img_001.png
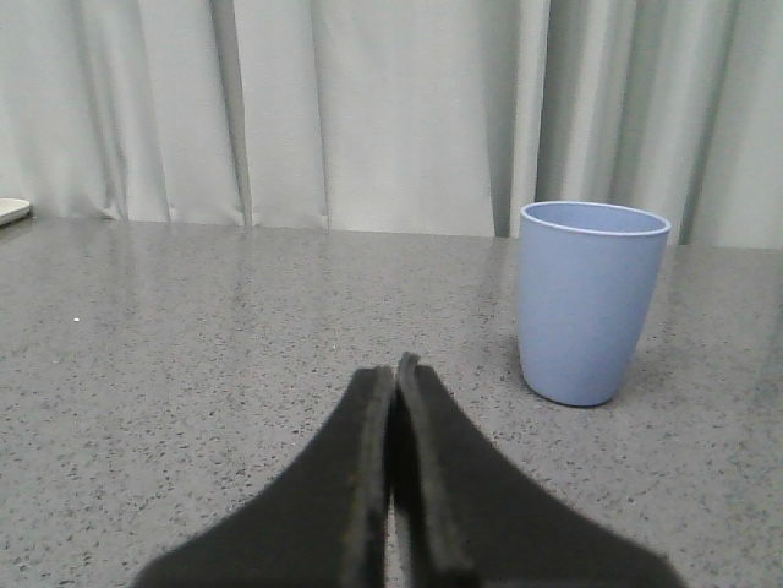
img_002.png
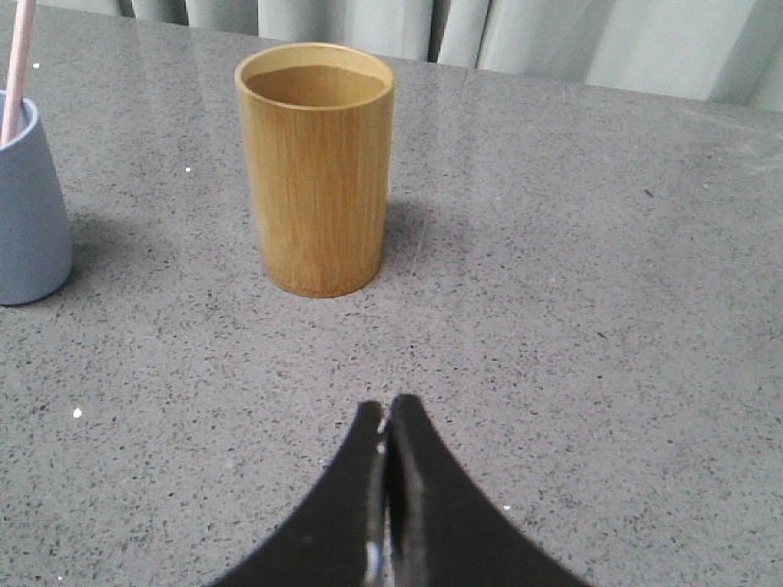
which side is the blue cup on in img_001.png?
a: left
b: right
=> b
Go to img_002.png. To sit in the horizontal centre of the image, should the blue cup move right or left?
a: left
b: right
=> b
